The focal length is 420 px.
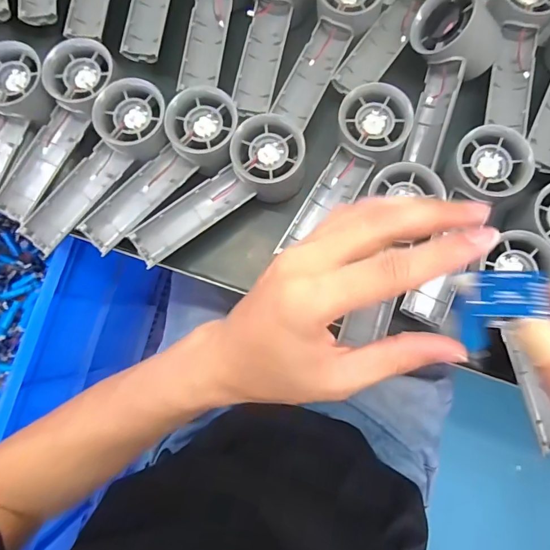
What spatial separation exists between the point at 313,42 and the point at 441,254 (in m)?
0.27

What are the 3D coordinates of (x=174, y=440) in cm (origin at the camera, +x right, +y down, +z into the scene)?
(-11.5, 19.1, 51.0)

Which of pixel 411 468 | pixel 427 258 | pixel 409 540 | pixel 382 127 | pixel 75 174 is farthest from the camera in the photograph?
pixel 411 468

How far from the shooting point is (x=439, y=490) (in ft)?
2.14

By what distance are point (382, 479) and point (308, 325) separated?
0.32 meters

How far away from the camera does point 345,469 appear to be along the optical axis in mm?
418

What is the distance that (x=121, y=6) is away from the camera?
0.37 meters

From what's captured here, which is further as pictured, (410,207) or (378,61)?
(378,61)

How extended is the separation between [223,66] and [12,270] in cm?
63.3

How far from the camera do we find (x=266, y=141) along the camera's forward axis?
0.33 m

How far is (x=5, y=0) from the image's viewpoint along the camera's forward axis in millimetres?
380

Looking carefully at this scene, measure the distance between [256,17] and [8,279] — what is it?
670 mm

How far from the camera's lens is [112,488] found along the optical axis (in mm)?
406

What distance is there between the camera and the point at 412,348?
0.633 ft

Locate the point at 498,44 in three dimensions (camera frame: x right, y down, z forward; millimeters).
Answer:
(193, -198, 333)

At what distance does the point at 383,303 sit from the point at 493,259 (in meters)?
0.09

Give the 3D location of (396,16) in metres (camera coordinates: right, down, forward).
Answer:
(0.109, -0.231, 0.350)

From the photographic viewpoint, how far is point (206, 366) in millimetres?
237

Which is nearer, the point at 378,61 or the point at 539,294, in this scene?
the point at 539,294

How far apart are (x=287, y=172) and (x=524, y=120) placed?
0.20 metres

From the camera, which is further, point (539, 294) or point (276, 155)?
point (276, 155)

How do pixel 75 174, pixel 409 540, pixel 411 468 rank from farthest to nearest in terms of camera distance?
1. pixel 411 468
2. pixel 409 540
3. pixel 75 174

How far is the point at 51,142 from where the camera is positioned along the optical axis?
1.182 ft
